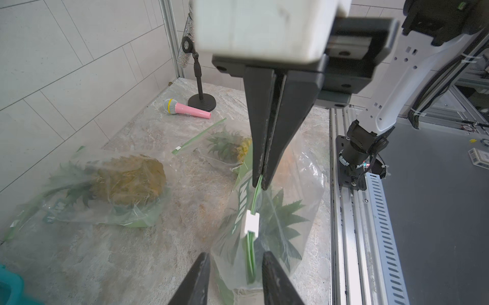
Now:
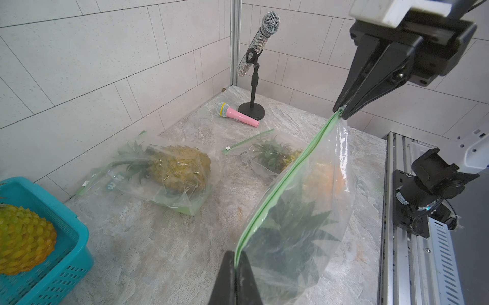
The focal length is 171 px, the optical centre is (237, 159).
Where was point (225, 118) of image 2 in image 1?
[175, 114]
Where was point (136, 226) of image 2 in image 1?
[91, 253]
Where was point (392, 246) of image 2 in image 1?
[339, 205]
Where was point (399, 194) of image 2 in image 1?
[341, 157]
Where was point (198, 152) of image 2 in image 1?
[144, 160]
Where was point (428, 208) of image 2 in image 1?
[364, 164]
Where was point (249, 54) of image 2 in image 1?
[185, 43]
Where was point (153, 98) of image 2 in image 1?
[84, 108]
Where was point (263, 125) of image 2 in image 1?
[216, 116]
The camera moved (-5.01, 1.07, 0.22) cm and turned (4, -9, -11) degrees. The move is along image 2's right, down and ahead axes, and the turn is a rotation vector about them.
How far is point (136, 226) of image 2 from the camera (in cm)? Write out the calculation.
In image 1: (91, 253)
Lens distortion: small, but non-square pixels can throw off triangulation
Depth: about 39.0 cm
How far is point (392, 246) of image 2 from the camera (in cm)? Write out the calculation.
In image 1: (339, 205)
Lens distortion: small, but non-square pixels can throw off triangulation
Depth: about 39.1 cm
